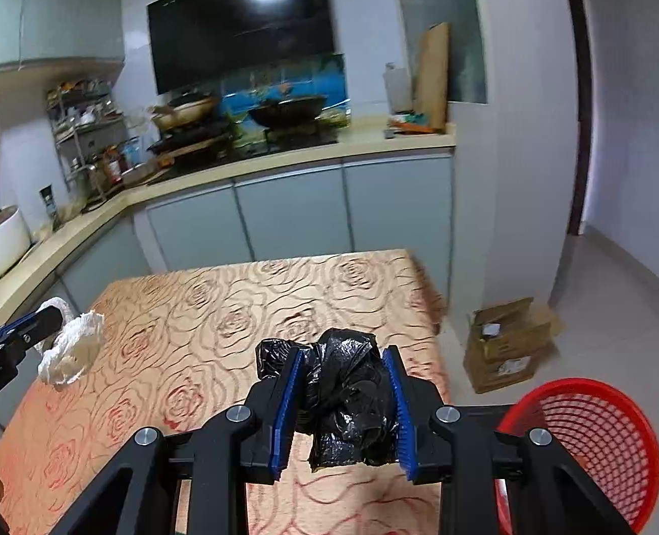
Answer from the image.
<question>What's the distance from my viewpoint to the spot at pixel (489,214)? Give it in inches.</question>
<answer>The depth is 31.2 inches.</answer>
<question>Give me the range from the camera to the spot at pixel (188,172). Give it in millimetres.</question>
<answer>Estimated at 994 millimetres.</answer>
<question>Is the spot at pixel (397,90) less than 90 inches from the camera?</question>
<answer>yes</answer>
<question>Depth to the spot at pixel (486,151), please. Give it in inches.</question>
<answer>28.6 inches from the camera.</answer>
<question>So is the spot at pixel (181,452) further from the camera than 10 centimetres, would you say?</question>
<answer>no</answer>
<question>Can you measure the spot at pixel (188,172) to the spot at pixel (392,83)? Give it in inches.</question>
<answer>Around 38.0 inches, point to point.</answer>
